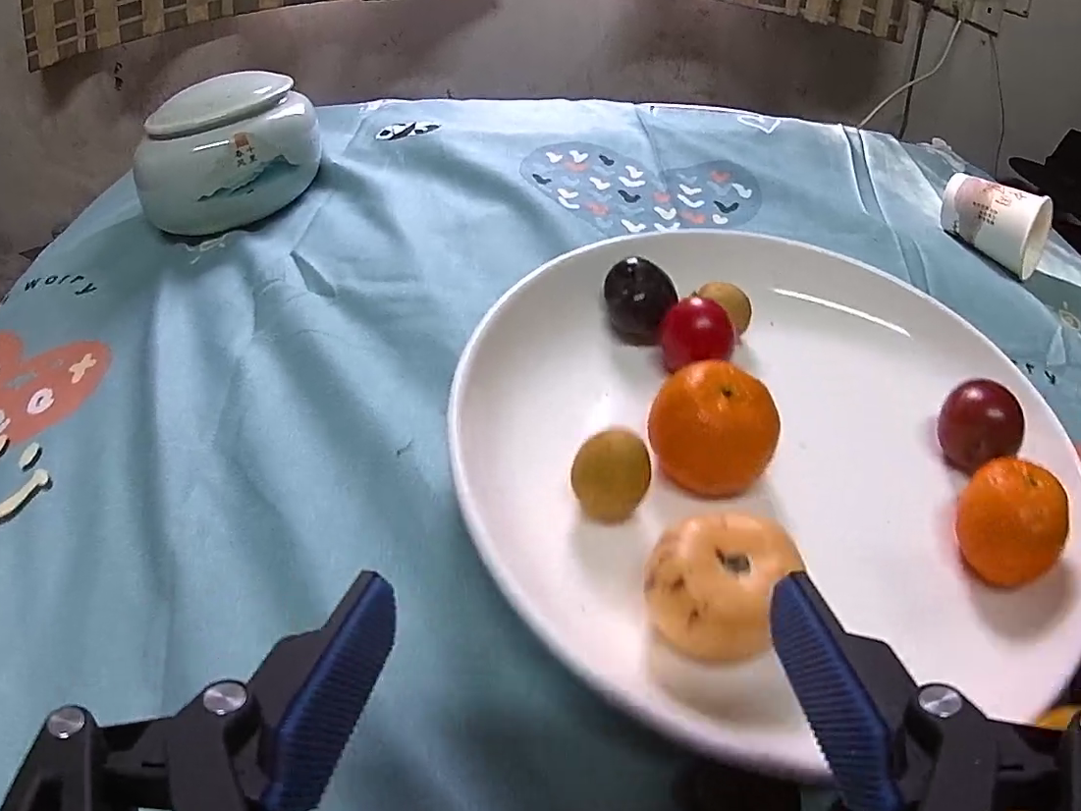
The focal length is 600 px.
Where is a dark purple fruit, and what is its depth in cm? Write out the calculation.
Position in the image: (637, 293)
Edge pixels: (617, 333), (654, 264)
Size in the image = sqrt((654 - 617)^2 + (333 - 264)^2) = 78 px
Actual size: about 3.4 cm
Distance from the camera = focal length * actual size / size in the image = 600 * 3.4 / 78 = 26.2 cm
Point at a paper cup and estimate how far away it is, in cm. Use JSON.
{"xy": [992, 218], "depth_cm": 36.0}
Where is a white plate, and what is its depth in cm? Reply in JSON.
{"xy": [861, 359], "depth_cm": 26.7}
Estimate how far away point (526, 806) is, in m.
0.13
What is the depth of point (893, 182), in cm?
46.6
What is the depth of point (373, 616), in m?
0.10
